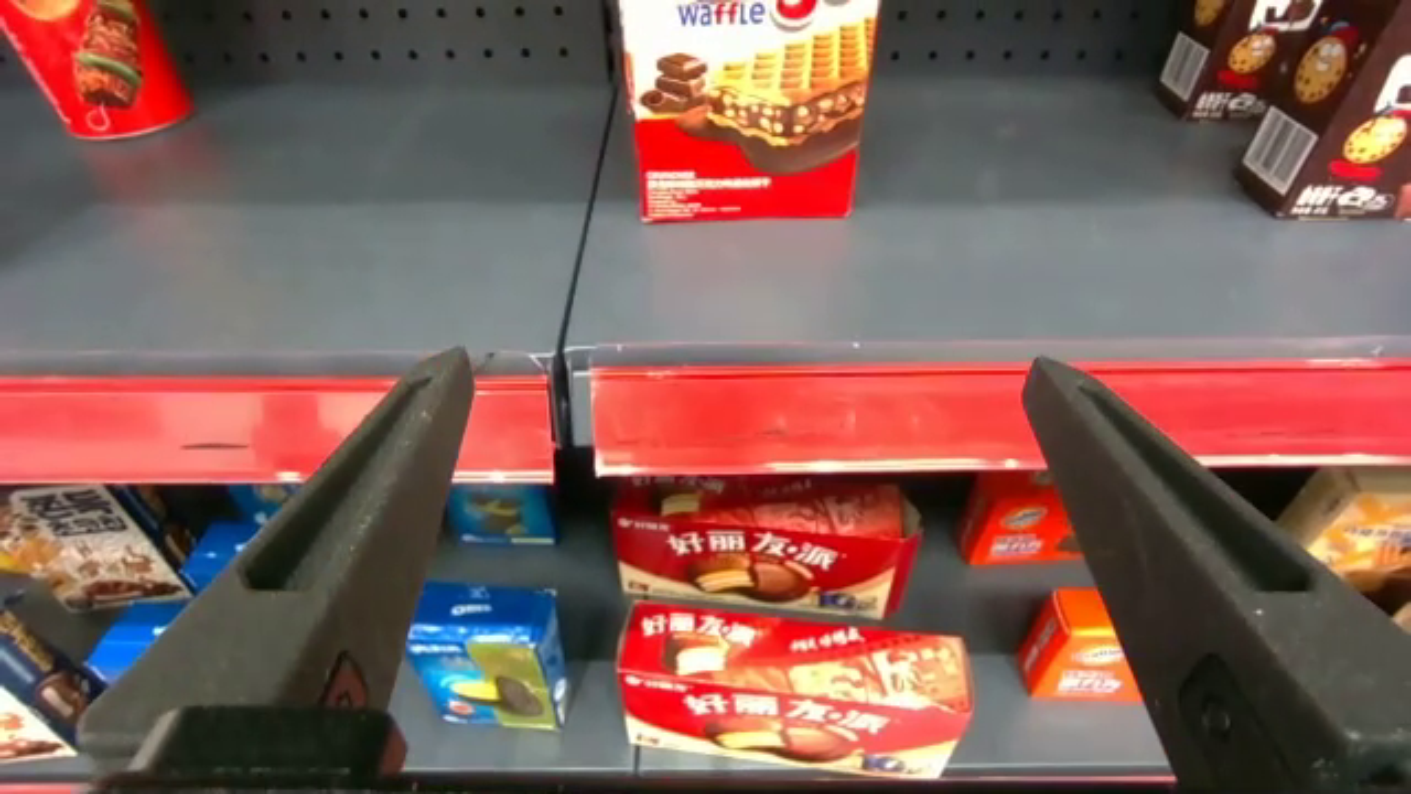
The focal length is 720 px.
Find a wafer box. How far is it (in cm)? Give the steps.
Pixel: (746, 73)
Endpoints: (631, 110), (863, 110)
Span in pixels = 863 - 631 = 232 px
Actual span ≈ 10.3 cm
Distance from the camera = focal length × actual span / span in pixels = 720 × 10.3 / 232 = 32.0 cm
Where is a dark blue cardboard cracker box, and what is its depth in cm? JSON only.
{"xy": [481, 638], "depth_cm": 50.5}
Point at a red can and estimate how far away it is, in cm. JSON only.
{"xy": [91, 45], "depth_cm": 38.8}
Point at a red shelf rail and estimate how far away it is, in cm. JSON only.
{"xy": [834, 417], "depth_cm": 27.9}
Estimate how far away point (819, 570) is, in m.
0.622
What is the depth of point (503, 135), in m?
0.424
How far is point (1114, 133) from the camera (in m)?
0.426
